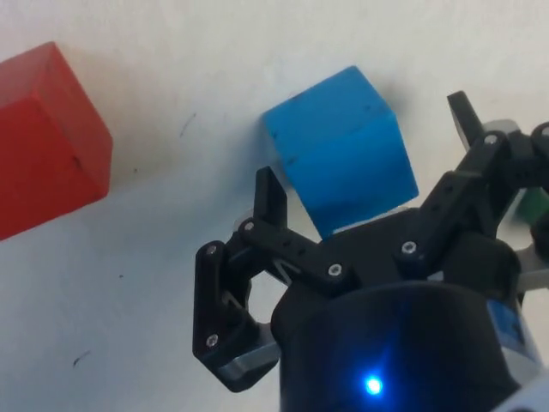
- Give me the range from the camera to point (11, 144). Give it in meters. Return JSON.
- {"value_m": 0.184}
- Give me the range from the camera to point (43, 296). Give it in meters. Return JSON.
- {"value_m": 0.293}
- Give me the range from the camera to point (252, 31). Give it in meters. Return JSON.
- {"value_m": 0.229}
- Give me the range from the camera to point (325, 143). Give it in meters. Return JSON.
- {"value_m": 0.214}
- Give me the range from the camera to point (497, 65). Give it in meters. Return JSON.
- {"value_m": 0.265}
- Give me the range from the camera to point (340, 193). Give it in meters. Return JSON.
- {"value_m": 0.226}
